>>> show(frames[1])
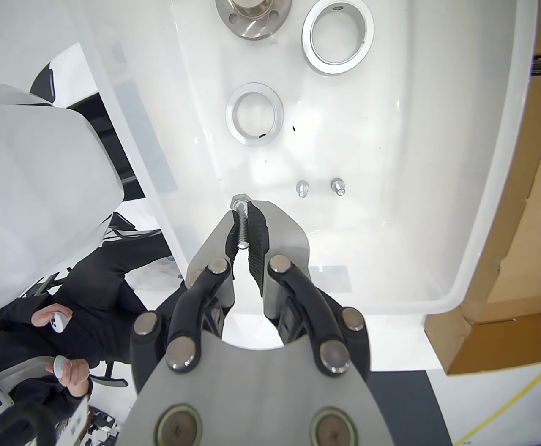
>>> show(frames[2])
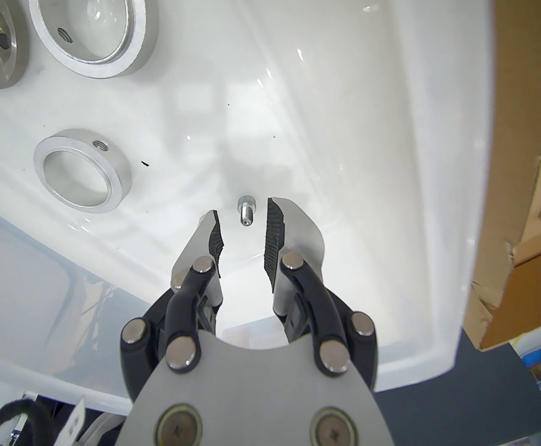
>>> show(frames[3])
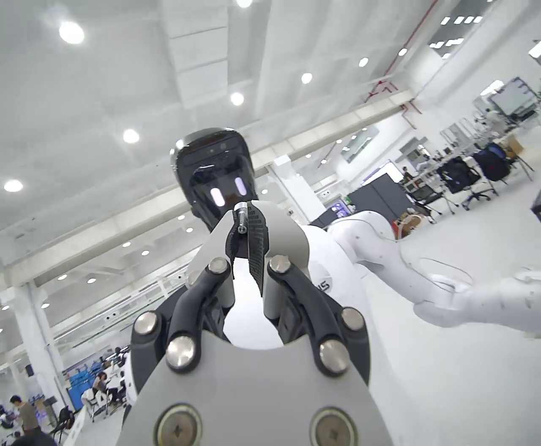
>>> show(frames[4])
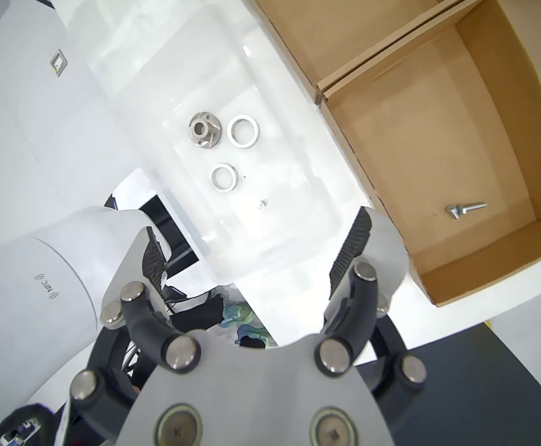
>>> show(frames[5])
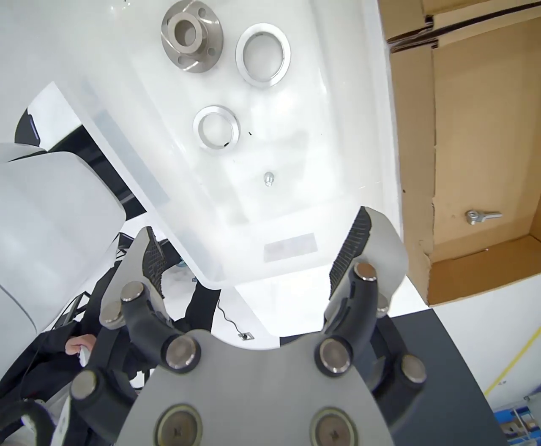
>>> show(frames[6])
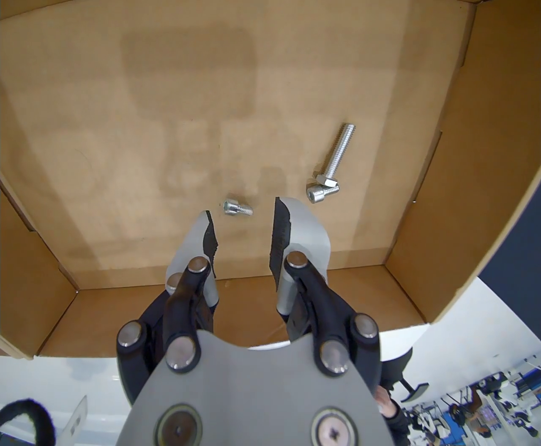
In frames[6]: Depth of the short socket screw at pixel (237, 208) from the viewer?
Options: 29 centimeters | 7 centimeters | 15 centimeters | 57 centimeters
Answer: 15 centimeters
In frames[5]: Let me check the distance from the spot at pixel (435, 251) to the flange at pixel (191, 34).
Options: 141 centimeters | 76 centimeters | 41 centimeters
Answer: 41 centimeters
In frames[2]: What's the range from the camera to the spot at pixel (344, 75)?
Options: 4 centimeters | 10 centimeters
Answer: 10 centimeters
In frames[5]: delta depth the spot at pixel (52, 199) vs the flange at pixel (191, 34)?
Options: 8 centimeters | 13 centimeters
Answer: 8 centimeters
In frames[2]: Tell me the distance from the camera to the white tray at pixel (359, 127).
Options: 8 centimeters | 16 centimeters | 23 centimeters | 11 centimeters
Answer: 11 centimeters
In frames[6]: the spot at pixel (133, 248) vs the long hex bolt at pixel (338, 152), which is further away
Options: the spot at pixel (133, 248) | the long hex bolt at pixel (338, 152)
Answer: the spot at pixel (133, 248)
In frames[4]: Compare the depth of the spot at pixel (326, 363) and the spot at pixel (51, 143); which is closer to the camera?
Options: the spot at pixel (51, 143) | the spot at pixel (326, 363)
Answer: the spot at pixel (326, 363)
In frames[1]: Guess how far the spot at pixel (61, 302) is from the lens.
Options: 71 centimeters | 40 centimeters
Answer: 71 centimeters
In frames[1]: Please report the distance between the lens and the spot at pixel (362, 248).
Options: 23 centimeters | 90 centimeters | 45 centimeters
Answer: 23 centimeters
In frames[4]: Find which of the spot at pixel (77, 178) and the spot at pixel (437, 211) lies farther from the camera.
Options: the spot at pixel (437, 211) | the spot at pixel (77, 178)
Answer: the spot at pixel (77, 178)
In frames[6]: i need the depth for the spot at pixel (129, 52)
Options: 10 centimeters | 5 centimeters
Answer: 10 centimeters
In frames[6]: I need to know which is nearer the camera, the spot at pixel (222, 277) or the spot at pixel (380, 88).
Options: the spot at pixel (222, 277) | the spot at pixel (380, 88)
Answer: the spot at pixel (380, 88)
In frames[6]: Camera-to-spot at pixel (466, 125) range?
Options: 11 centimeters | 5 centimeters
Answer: 11 centimeters
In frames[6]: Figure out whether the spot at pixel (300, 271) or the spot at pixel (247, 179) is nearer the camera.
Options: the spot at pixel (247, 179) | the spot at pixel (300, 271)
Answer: the spot at pixel (300, 271)
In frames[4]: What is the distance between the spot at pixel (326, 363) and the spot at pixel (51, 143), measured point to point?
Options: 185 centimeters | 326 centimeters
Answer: 185 centimeters
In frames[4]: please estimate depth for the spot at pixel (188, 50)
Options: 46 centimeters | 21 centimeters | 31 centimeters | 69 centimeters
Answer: 31 centimeters
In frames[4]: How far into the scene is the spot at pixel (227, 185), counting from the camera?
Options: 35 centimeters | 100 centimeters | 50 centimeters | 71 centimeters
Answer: 35 centimeters
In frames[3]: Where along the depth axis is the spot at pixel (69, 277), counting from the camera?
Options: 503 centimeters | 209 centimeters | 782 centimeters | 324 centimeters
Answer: 503 centimeters
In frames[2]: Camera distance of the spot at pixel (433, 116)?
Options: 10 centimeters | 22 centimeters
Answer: 10 centimeters
